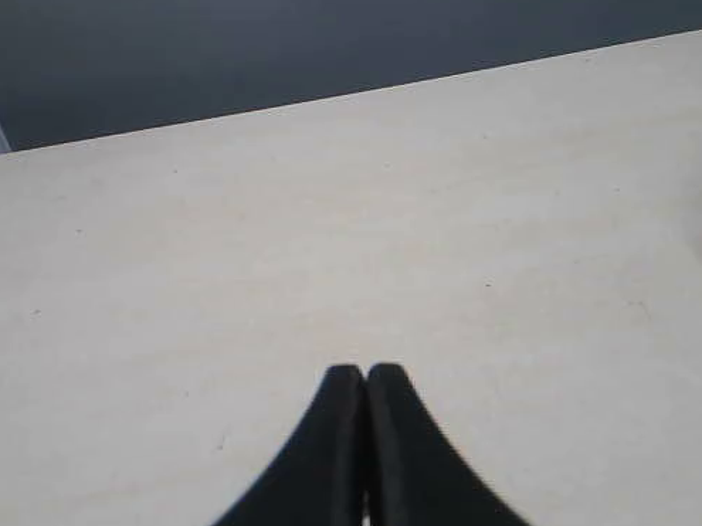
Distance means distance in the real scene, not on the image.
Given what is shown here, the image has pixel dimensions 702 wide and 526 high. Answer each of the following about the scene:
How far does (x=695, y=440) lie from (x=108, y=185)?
48.2cm

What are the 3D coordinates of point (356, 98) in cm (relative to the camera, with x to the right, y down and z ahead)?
(0.6, -16.5, 69.3)

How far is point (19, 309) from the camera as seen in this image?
18.58 inches

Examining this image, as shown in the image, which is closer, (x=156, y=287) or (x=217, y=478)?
(x=217, y=478)

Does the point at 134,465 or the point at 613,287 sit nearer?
the point at 134,465

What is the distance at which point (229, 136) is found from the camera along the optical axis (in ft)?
2.144

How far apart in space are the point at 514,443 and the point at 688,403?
8.8 cm

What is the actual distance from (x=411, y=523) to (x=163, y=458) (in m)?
0.307

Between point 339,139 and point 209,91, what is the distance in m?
0.338

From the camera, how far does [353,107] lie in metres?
0.675

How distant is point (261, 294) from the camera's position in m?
0.454

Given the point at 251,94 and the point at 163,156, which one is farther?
the point at 251,94

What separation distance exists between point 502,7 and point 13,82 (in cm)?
62.0

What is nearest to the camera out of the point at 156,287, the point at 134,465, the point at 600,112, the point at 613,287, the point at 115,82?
the point at 134,465

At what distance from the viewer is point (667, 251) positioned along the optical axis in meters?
0.437

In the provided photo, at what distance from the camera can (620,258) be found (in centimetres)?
43.7

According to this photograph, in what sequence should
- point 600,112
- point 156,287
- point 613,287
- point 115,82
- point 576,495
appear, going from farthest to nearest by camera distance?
point 115,82
point 600,112
point 156,287
point 613,287
point 576,495

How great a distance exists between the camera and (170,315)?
446 mm

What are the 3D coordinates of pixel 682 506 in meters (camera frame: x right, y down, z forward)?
(0.139, 0.102, 0.299)

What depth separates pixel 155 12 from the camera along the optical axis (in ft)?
2.718

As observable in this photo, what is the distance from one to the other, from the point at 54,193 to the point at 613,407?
1.558 feet

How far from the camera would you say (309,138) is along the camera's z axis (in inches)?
24.86

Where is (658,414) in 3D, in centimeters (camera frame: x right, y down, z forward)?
(14.7, 7.2, 33.9)
